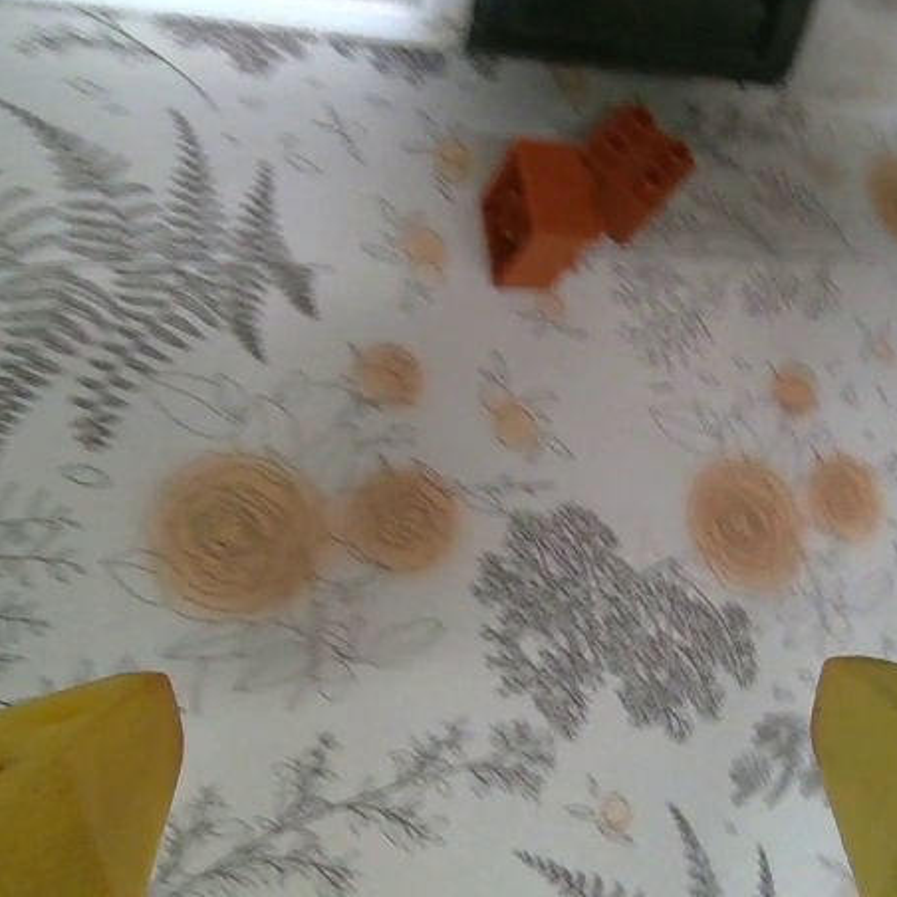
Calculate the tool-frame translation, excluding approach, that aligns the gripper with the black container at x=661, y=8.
0.054 m right, then 0.083 m up
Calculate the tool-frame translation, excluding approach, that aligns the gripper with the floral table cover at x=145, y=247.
0.089 m left, then 0.025 m up
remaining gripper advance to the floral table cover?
0.130 m
